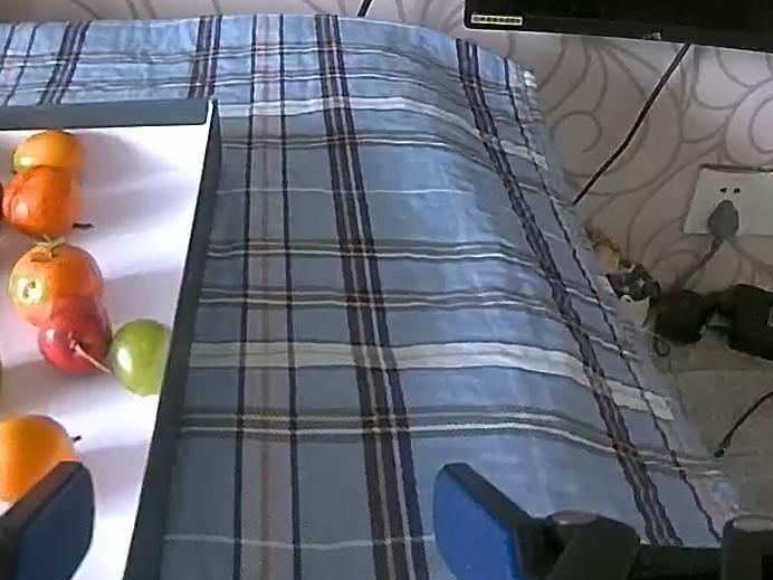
Operator: Starting at the orange at column 17, row 449 and applying the offset to the green fruit at column 141, row 343 twice, on which side of the green fruit at column 141, row 343 do you land, left or right?
a) left b) right
Robot: b
Operator: To hide the orange at column 17, row 449, which half of the photo should you cover, the right or left?
a) left b) right
Robot: a
Operator: Starting from the middle of the photo, should the arm slide right or left to touch the green fruit at column 141, row 343?
a) left b) right
Robot: a
